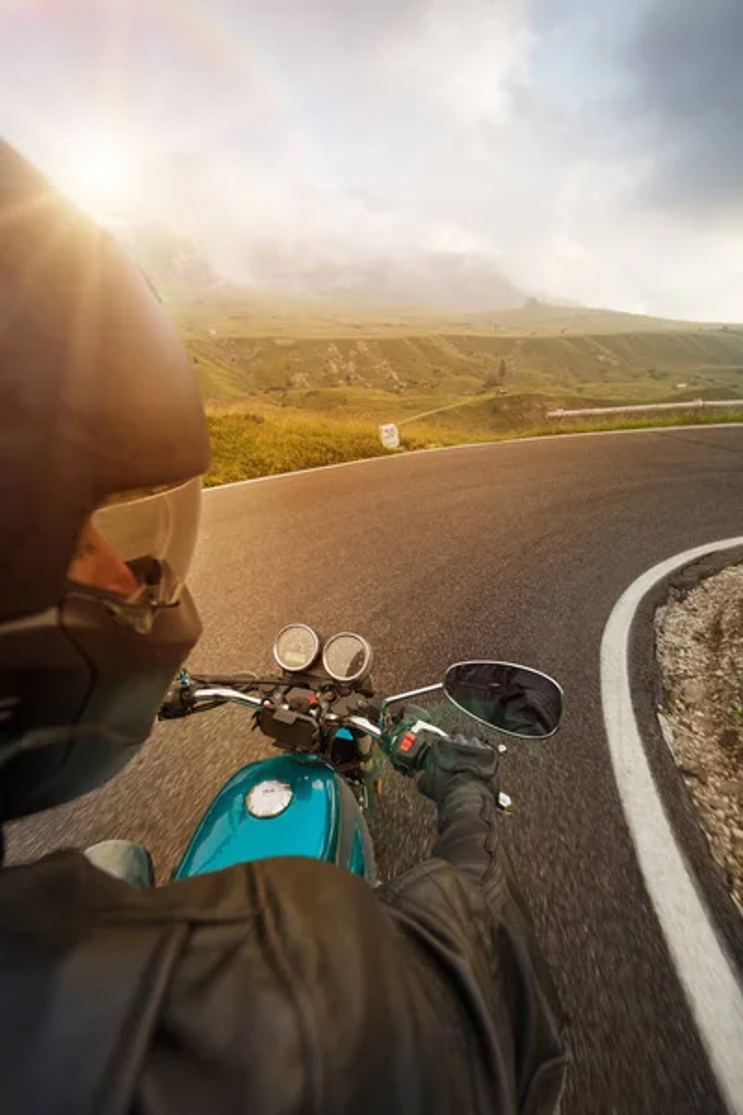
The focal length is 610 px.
Which is nearer to the camera, would you say: the black glove or the surface at <106, 649>? surface at <106, 649>
Order the helmet visor and the surface at <539, 775> by distance to the camera: which is closest? helmet visor
Okay, the surface at <459, 764> versus the surface at <704, 783>: which one's closer to the camera? surface at <459, 764>
How far off is the helmet visor at <140, 545> from the black glove at <457, 766> (m)? Just the number. 0.518
